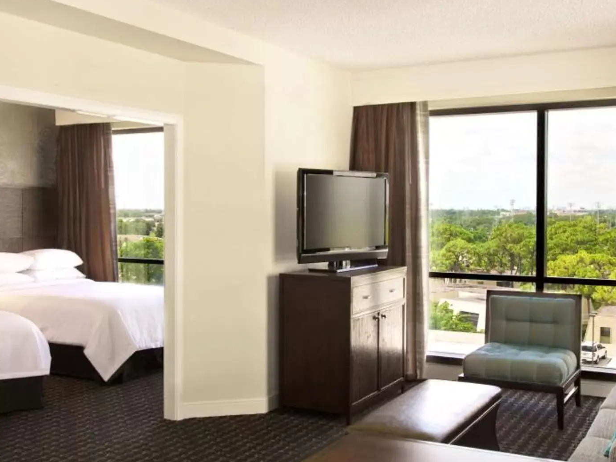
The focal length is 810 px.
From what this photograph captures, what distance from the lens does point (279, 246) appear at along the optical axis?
18.4ft

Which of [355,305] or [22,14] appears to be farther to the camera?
[355,305]

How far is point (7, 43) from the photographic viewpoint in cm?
392

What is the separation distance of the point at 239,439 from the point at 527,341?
2172 millimetres

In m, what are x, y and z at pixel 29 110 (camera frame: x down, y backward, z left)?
(-1.19, -8.07, 2.77)

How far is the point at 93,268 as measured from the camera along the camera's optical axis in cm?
850

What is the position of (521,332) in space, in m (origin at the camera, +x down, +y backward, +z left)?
(0.71, -5.71, -1.48)

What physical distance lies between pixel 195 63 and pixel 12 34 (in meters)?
1.45

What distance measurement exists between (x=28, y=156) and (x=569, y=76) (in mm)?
5182

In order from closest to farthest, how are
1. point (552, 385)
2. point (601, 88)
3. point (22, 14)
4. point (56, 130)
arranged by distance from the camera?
point (22, 14) < point (552, 385) < point (601, 88) < point (56, 130)

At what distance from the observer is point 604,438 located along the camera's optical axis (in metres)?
3.45

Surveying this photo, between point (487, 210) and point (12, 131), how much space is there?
4.60m

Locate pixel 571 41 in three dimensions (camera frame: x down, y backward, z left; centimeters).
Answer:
(-123, -553, -172)

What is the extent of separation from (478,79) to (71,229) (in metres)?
4.60

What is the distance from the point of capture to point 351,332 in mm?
5268

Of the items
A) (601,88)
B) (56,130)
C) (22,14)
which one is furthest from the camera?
(56,130)

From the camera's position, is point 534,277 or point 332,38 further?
point 534,277

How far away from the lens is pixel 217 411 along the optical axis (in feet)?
17.4

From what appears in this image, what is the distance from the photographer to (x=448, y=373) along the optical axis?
6.56 meters

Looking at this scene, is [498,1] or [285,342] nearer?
[498,1]

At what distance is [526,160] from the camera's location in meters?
6.37

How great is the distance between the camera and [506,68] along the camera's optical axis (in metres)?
6.04

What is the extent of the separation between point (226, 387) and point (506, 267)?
248 centimetres
